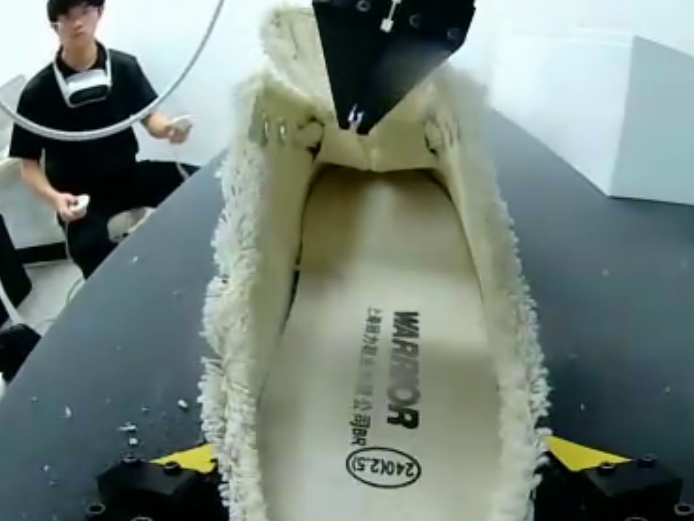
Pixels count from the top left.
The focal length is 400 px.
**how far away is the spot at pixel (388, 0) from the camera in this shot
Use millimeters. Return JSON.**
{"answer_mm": 95}

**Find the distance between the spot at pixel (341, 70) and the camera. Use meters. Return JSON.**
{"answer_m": 0.10}

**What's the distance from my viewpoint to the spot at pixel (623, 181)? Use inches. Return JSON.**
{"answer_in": 11}

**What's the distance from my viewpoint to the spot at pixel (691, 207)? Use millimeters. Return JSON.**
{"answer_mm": 262}

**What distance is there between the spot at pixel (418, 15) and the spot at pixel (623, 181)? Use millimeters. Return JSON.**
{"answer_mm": 271}

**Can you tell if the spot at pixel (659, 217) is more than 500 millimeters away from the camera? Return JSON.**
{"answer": false}

